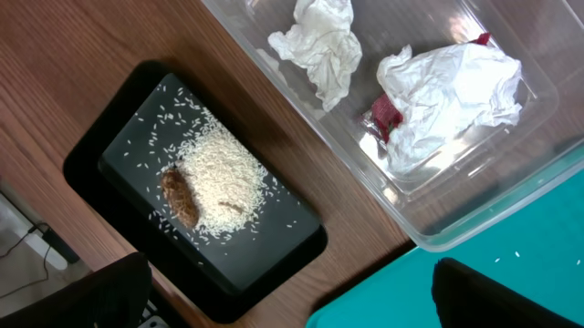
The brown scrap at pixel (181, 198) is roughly 27 millimetres across.
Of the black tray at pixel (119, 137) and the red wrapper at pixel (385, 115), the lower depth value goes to the red wrapper.
